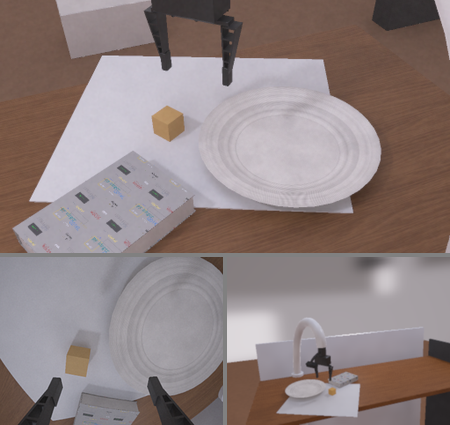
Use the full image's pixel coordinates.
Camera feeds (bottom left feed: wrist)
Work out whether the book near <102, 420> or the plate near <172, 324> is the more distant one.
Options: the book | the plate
the book

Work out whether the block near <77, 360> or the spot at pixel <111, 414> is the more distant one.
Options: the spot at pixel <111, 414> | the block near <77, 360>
the spot at pixel <111, 414>

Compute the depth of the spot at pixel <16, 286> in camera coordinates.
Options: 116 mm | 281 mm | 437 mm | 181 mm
181 mm

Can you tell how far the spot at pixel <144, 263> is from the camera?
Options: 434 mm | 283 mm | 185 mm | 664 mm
185 mm

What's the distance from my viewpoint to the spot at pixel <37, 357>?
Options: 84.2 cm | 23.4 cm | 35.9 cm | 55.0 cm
23.4 cm

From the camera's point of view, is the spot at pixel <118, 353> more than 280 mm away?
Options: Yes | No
No

